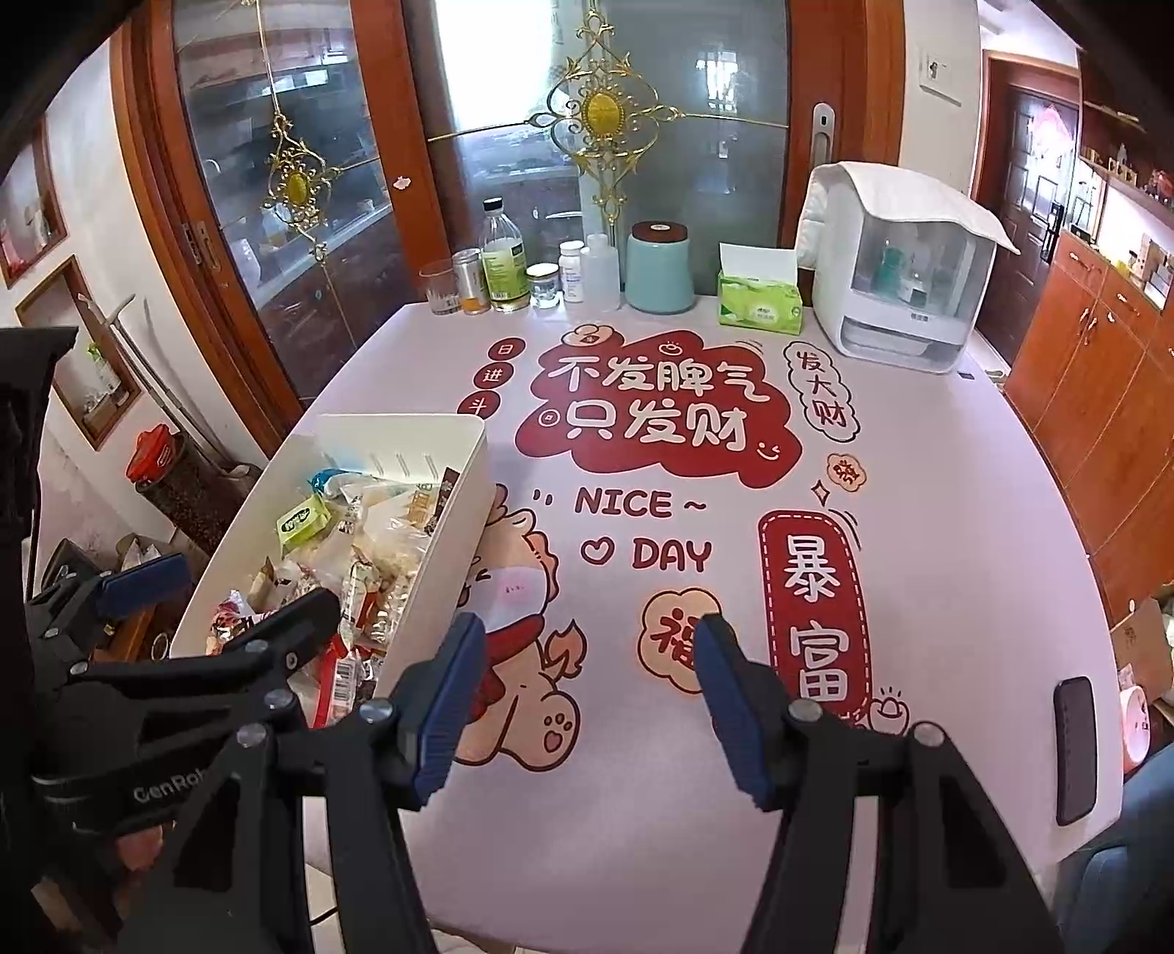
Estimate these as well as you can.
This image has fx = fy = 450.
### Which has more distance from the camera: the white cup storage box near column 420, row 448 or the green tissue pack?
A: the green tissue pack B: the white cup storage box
A

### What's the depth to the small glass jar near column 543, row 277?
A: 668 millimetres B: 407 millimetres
A

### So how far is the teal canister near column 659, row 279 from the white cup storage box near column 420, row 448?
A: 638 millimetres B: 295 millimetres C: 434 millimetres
C

